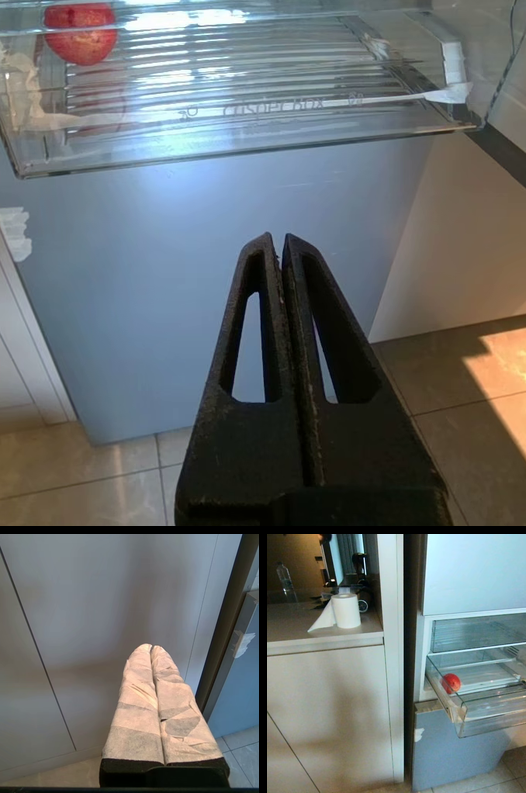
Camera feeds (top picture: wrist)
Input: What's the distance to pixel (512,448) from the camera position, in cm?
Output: 112.4 centimeters
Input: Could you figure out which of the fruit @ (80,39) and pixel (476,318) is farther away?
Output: pixel (476,318)
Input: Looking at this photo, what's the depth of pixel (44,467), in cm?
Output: 102.8 centimeters
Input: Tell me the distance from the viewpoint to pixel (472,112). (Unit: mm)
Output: 526 millimeters
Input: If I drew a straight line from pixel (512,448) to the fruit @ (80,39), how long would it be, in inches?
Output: 45.3 inches
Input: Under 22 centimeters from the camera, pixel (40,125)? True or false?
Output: false
